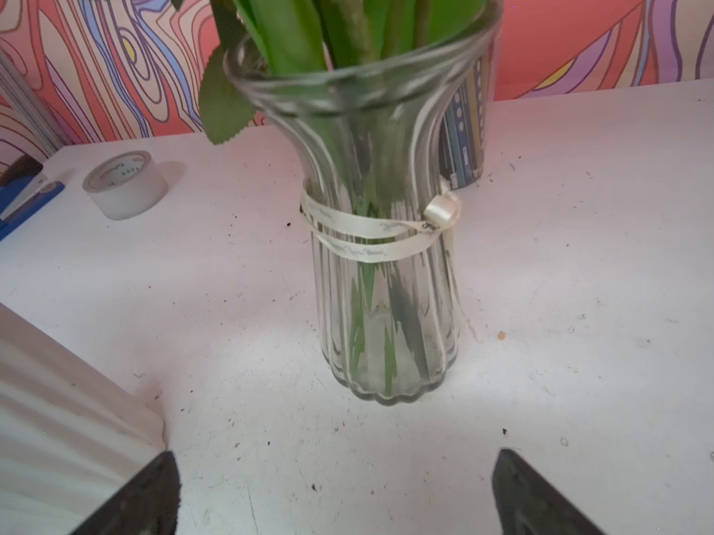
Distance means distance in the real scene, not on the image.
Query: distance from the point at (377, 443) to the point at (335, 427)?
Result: 3.2 cm
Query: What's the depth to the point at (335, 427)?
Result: 24.8 cm
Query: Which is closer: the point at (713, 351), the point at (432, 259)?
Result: the point at (432, 259)
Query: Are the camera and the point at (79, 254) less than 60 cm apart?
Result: yes
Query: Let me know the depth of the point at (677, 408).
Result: 22.8 cm
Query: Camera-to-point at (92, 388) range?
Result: 19.8 cm
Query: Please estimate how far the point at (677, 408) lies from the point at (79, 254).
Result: 62.4 cm
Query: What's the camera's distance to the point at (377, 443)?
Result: 23.7 cm
